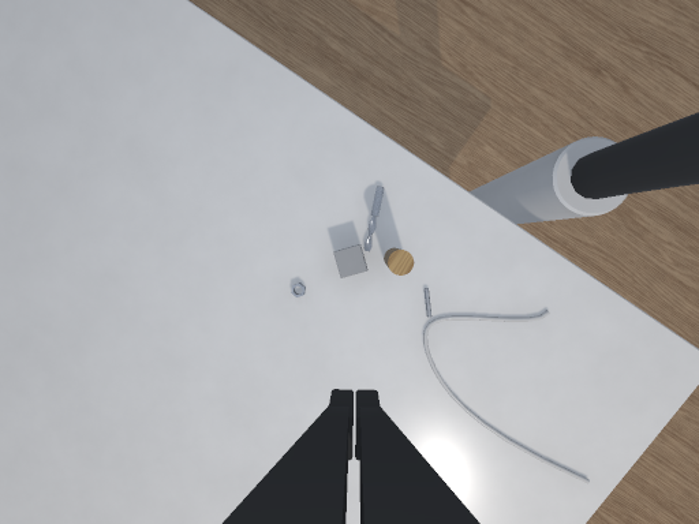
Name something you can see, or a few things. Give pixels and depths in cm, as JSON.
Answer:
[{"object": "block", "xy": [350, 261], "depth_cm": 39.9}, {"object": "cylinder", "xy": [399, 261], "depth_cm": 34.5}, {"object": "nut", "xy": [302, 287], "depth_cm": 42.8}]

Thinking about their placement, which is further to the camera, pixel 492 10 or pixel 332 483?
pixel 492 10

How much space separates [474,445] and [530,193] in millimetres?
335

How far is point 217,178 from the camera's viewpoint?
433 millimetres

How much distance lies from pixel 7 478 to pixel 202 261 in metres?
0.414

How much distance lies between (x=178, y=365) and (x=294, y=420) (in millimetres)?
169

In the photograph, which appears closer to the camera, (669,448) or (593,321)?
(593,321)

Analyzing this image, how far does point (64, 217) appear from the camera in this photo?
17.59 inches

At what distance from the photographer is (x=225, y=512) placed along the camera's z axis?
0.461 meters

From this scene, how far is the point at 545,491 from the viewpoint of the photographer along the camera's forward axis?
438mm

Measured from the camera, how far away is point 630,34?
1.145 m

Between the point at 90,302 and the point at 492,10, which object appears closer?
the point at 90,302

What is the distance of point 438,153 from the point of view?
120.1 centimetres

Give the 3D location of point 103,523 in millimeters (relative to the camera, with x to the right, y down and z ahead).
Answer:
(-338, 358, 471)

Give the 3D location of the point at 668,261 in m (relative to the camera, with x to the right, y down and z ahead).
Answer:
(1.098, -0.002, 1.185)

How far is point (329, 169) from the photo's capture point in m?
0.426

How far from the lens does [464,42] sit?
3.849ft

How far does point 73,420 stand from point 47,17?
52.3cm
